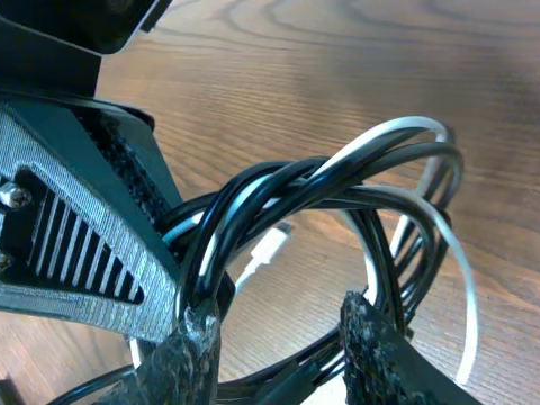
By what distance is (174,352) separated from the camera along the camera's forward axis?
0.067 metres

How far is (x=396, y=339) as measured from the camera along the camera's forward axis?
72 millimetres

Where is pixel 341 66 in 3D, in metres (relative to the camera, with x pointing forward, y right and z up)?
(0.374, 0.074, 0.140)

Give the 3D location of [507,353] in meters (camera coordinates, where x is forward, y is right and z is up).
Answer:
(0.236, 0.155, -0.098)

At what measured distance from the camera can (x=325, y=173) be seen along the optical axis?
0.317ft

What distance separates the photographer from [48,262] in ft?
0.349

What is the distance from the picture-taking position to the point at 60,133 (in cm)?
10.1

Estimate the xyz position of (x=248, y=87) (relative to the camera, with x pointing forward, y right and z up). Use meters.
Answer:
(0.445, -0.027, 0.141)

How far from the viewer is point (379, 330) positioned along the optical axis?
7.5 cm

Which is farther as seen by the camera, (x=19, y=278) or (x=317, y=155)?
(x=317, y=155)

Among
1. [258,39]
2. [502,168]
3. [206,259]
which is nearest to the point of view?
[206,259]

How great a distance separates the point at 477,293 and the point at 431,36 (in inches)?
8.87

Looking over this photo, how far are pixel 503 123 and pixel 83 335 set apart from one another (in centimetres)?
54.3

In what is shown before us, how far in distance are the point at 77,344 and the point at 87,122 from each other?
0.484 meters

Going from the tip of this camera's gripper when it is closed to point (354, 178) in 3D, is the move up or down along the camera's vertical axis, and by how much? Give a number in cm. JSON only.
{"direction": "up", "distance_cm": 4.1}

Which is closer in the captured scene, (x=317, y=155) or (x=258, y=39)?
(x=317, y=155)

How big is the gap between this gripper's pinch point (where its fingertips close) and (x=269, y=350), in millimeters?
259

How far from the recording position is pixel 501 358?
0.778ft

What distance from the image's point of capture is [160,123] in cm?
53.2

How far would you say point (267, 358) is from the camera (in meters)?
0.332

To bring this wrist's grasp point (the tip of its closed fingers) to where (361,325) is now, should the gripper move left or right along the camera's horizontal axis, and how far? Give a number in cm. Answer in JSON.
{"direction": "right", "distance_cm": 2.0}

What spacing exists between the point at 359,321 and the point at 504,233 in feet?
0.745

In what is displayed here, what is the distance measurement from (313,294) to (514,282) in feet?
0.498

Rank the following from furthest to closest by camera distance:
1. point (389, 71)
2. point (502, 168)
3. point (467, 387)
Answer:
point (389, 71) → point (502, 168) → point (467, 387)

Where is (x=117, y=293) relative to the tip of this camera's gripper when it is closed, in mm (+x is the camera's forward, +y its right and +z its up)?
(4, -41, 10)

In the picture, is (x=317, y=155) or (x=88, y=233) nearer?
(x=88, y=233)

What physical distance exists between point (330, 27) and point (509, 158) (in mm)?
233
